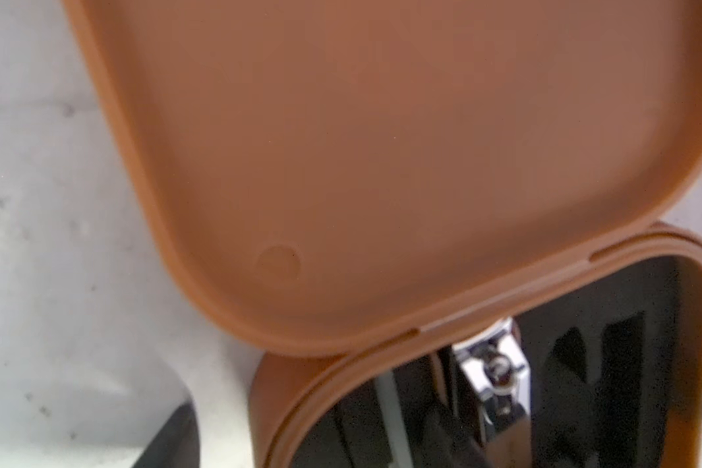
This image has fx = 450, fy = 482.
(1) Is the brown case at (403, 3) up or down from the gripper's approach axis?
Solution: Shift up.
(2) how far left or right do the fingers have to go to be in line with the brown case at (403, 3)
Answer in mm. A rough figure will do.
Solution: Should be 13 millimetres right.
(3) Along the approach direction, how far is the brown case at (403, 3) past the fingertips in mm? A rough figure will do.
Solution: That'd be 9 millimetres.
